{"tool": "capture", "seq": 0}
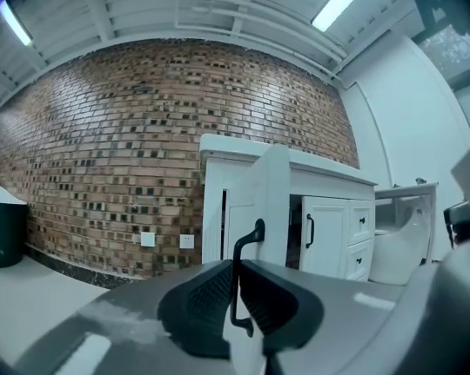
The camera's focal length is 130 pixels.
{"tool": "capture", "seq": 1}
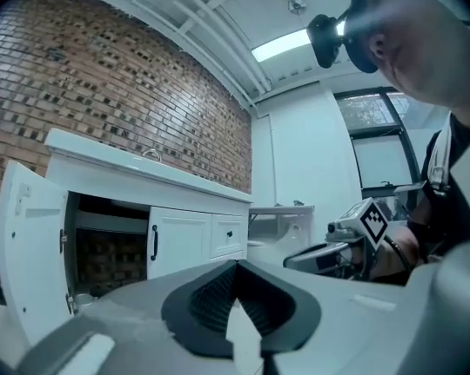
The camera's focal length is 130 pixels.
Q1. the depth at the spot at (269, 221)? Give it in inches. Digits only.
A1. 63.0

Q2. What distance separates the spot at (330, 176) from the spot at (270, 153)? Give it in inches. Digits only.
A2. 33.6

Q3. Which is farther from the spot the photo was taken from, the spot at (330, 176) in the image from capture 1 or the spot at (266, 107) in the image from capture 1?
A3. spot at (266, 107) in the image from capture 1

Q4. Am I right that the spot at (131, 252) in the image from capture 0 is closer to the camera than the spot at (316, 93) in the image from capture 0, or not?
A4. Yes.

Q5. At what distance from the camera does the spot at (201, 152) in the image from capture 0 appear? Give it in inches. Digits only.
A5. 13.4

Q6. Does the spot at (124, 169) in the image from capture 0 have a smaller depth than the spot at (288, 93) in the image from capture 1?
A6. Yes.

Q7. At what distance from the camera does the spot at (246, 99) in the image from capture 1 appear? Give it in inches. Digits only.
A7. 79.0

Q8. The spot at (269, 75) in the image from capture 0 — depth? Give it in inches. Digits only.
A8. 43.1

